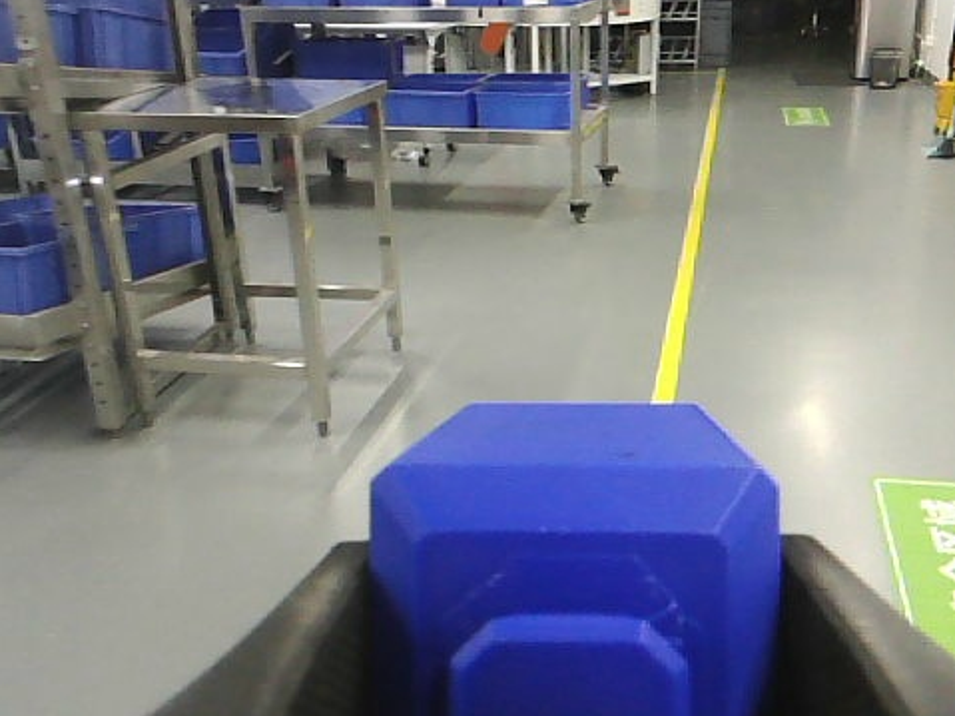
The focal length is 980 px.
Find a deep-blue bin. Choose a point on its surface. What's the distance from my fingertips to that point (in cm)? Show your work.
Where the fingertips would meet: at (570, 610), depth ~ 12.0 cm
Deep-blue bin: at (577, 567), depth ~ 9.8 cm
Forward = object depth - fingertip depth = 9.8 - 12.0 = -2.2 cm
Right of the fingertips ~ 0.1 cm
Down from the fingertips ~ -1.0 cm
Straight-line distance = sqrt(forward**2 + right**2 + down**2) = sqrt((-2.2)**2 + 0.1**2 + (-1.0)**2) = 2.4 cm
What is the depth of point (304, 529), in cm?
203.5
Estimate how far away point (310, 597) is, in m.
0.100
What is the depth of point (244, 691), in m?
0.083
